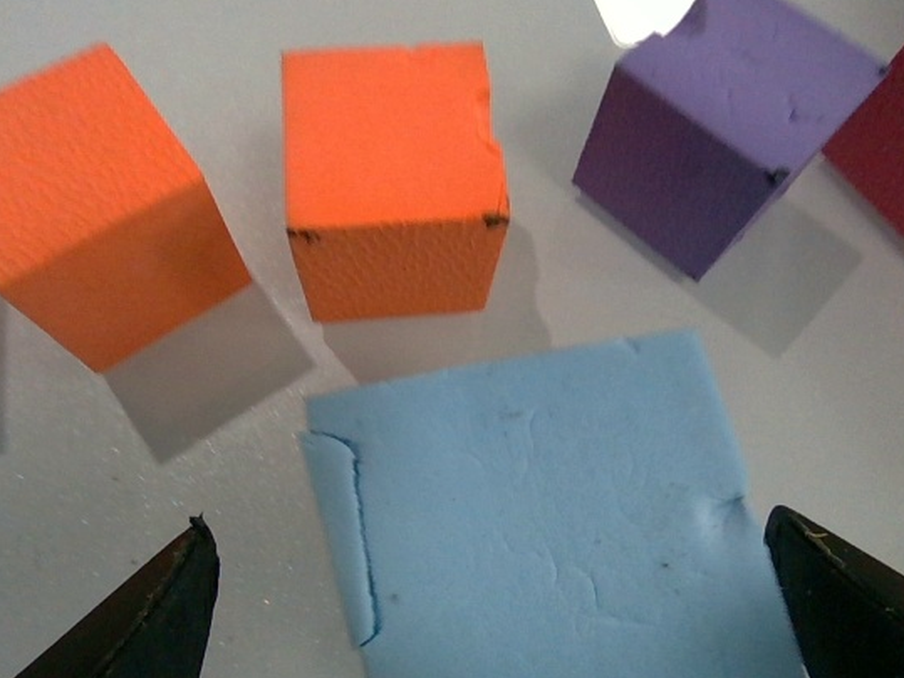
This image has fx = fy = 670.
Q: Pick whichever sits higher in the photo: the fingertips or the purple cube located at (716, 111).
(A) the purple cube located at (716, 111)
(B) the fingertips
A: (A) the purple cube located at (716, 111)
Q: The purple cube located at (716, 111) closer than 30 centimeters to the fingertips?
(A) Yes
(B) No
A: (A) Yes
